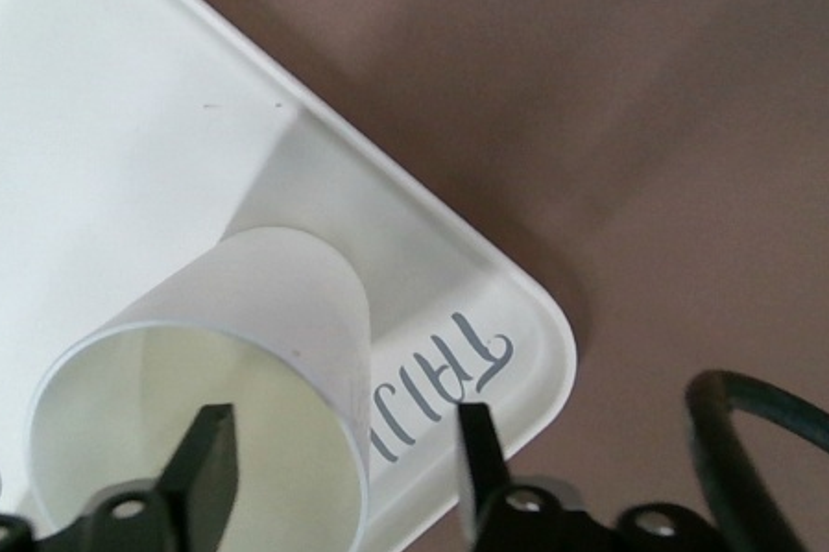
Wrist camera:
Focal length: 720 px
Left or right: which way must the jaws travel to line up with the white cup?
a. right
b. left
b.
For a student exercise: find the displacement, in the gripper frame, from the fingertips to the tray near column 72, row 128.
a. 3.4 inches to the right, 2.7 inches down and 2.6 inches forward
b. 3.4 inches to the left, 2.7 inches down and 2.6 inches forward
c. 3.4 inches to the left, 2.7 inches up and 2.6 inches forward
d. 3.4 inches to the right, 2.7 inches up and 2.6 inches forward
c.
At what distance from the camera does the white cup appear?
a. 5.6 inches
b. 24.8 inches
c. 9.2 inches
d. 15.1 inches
a.
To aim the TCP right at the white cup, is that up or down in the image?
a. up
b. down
a.
